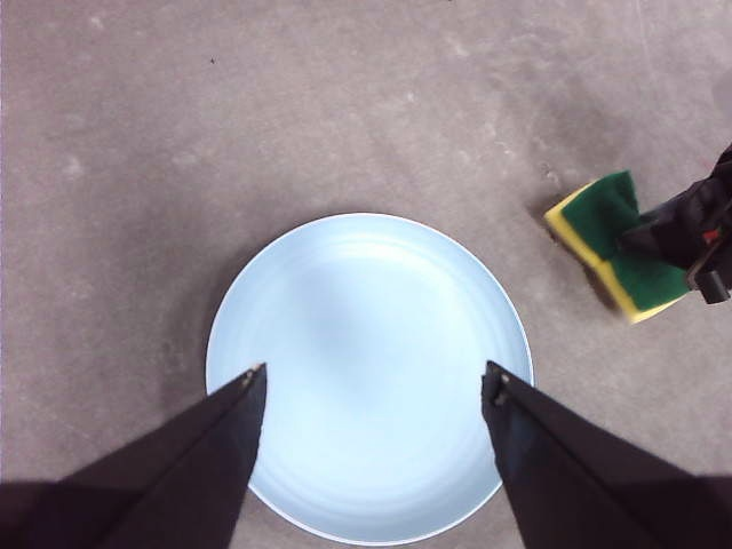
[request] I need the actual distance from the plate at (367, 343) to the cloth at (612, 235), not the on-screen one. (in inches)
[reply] 7.8
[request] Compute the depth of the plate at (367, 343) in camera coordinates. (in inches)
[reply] 13.5
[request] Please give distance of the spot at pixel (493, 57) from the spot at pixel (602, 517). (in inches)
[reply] 18.0
